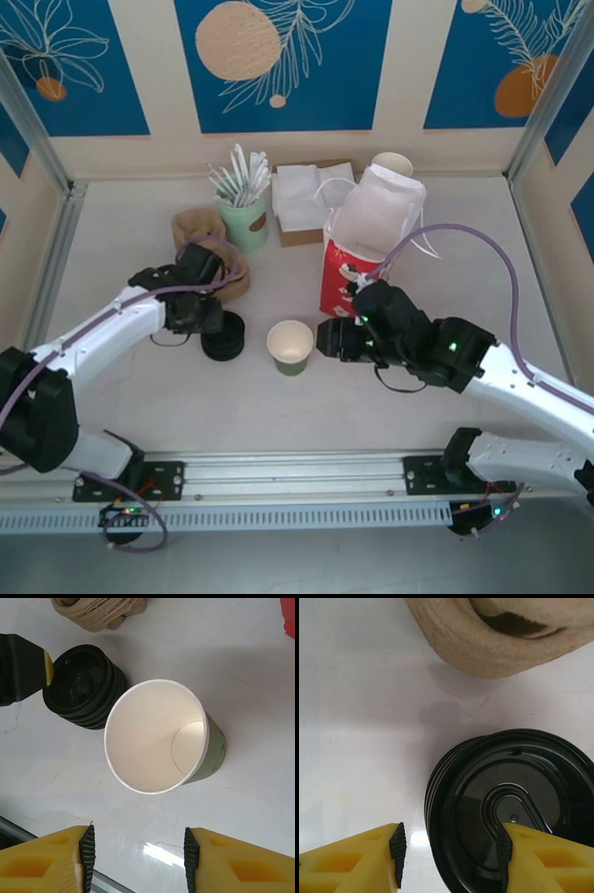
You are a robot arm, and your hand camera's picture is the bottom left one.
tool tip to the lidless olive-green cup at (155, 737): 19.8 cm
